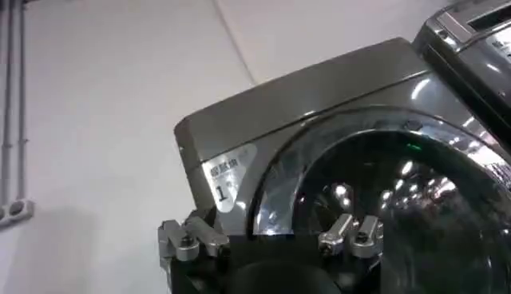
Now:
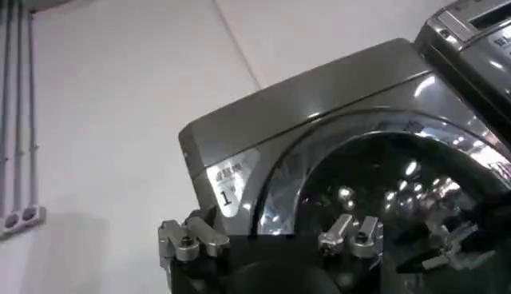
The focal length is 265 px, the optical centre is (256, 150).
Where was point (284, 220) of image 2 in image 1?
[281, 218]
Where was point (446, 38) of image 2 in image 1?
[445, 39]
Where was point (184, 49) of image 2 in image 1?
[180, 45]
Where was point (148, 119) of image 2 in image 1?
[142, 115]
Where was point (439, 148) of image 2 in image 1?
[437, 147]
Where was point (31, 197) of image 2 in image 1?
[19, 191]
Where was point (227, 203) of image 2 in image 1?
[222, 198]
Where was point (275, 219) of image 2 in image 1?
[271, 216]
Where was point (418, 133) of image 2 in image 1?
[416, 132]
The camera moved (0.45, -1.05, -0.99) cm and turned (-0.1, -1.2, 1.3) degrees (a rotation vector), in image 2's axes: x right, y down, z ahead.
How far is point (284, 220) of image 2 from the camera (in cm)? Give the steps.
Same point in image 1: (281, 218)
Lens distortion: small
Corrected for the turn = (281, 218) rotated by (0.1, 1.2, -1.3) degrees = (288, 217)
Shift in x = 288 − 284 = 4 px, too small to triangulate
Depth ≈ 49.7 cm
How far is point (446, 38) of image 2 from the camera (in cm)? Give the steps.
Same point in image 1: (445, 39)
Lens distortion: small
Corrected for the turn = (445, 39) rotated by (0.1, 1.2, -1.3) degrees = (451, 32)
Shift in y = 32 − 38 = -6 px, too small to triangulate
Depth ≈ 69.6 cm
